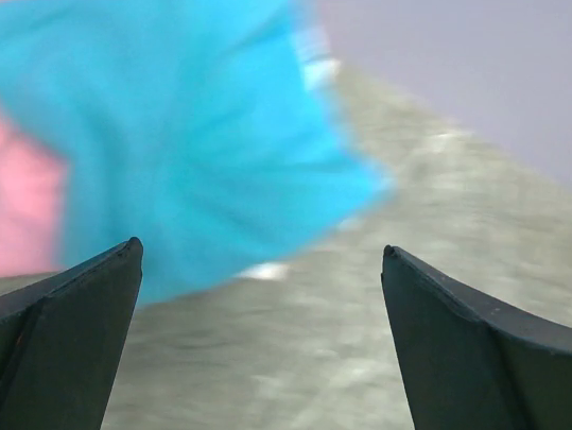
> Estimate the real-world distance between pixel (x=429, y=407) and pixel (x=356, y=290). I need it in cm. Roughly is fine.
30cm
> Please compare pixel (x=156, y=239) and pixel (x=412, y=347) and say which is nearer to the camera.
Pixel (x=412, y=347)
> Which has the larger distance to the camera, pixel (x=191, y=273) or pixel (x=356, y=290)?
Pixel (x=356, y=290)
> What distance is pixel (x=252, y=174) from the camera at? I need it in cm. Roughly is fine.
28cm
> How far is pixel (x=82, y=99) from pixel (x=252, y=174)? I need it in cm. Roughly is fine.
11cm
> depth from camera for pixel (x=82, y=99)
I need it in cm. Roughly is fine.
23cm
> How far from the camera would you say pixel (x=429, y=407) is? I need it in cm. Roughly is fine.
10cm
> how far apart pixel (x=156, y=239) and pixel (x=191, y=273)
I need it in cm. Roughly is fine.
3cm
